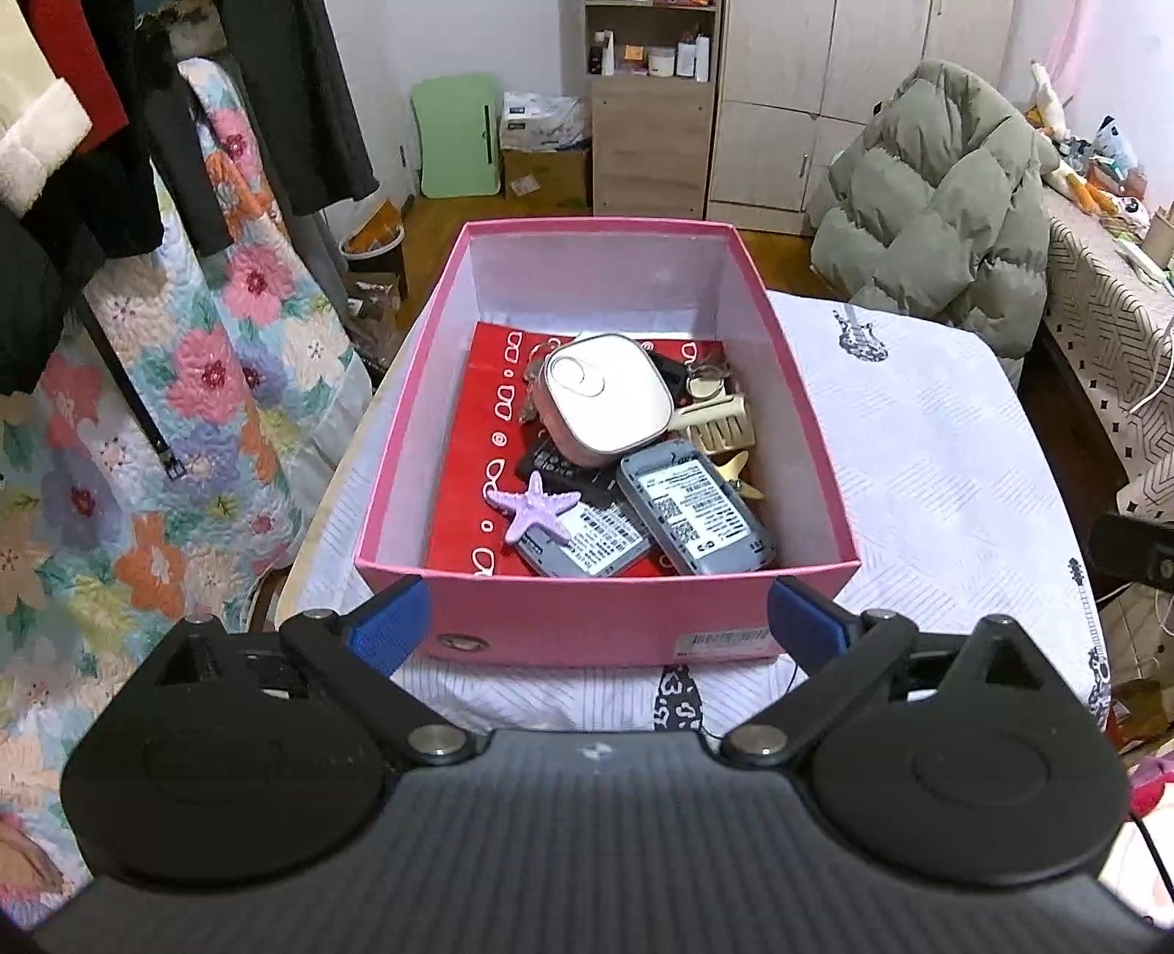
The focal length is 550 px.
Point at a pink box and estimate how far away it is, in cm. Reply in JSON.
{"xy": [610, 624], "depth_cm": 22.1}
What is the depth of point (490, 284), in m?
0.41
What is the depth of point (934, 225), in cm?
75.5
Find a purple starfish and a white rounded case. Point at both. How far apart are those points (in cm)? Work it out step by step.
Purple starfish: at (533, 507), depth ≈ 29.6 cm
White rounded case: at (606, 401), depth ≈ 30.9 cm
Difference in the image plane ≈ 7.1 cm
Depth difference = 30.9 - 29.6 = 1.3 cm
Total distance = sqrt(difference in the image plane^2 + depth difference^2) = sqrt(7.1^2 + 1.3^2) = 7.2 cm
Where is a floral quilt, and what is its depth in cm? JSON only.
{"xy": [147, 441], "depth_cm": 62.3}
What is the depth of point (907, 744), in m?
0.05
